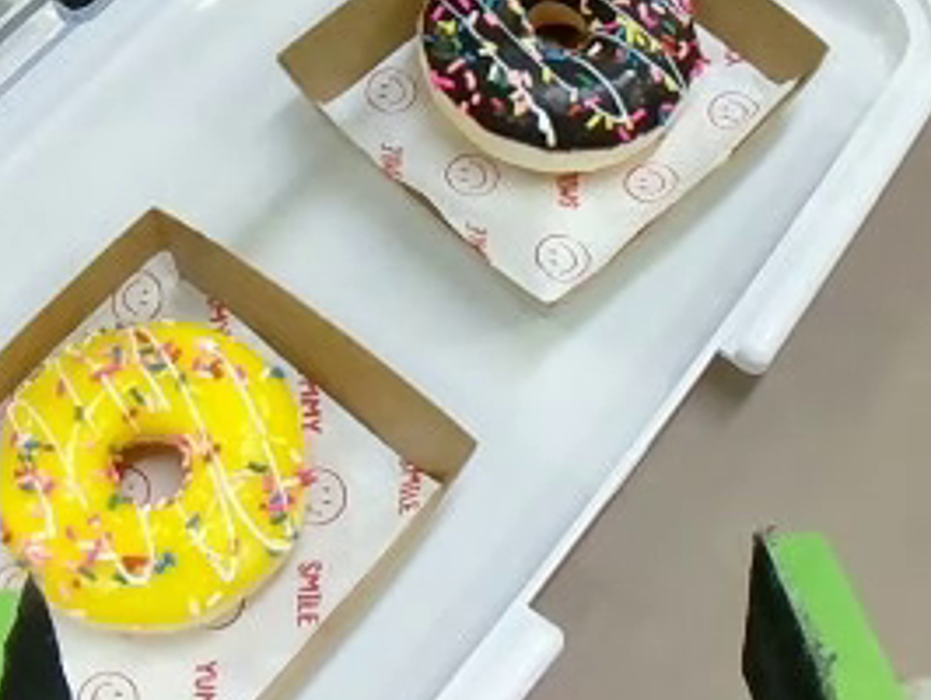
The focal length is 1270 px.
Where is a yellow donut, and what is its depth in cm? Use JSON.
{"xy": [120, 565], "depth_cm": 33.7}
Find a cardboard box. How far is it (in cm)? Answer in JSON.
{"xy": [309, 341], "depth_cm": 38.0}
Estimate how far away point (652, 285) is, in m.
0.400
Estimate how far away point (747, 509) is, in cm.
37.0
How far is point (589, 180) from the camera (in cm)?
41.6
